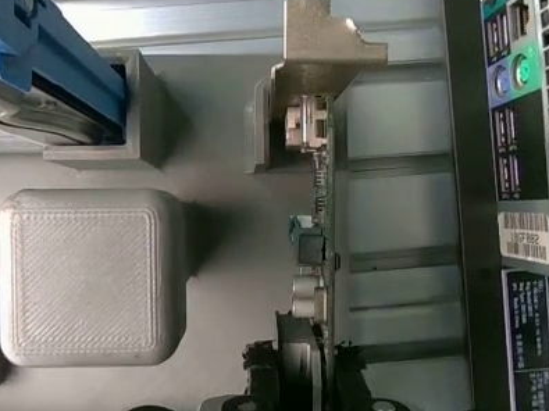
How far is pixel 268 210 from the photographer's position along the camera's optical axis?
227mm

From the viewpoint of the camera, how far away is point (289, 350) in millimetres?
145

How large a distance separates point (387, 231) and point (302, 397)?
0.359 ft

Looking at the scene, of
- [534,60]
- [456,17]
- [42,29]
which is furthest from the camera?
[456,17]

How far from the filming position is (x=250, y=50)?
9.14 inches

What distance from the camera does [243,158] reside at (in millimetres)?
227

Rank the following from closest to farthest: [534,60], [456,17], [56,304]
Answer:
1. [56,304]
2. [534,60]
3. [456,17]

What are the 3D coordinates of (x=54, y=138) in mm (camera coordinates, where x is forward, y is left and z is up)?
(171, 69, 21)

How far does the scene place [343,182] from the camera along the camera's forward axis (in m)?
0.232

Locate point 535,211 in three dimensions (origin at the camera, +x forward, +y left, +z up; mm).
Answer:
(192, -91, -2)

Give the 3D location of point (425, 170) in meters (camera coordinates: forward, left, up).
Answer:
(0.235, -0.065, 0.015)

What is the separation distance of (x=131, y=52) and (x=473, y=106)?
0.435ft

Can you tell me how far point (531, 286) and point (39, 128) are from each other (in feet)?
0.624

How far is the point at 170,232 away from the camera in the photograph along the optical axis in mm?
88

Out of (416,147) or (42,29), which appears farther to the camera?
(416,147)

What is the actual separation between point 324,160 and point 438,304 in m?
0.116

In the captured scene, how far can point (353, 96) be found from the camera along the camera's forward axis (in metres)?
0.234

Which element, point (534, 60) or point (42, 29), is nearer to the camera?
point (42, 29)

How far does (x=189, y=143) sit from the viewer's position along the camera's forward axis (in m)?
0.226

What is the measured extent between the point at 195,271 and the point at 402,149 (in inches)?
4.00

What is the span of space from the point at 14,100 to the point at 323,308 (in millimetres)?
94

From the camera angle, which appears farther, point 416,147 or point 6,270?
point 416,147

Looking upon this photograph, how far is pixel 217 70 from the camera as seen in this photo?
0.226 metres
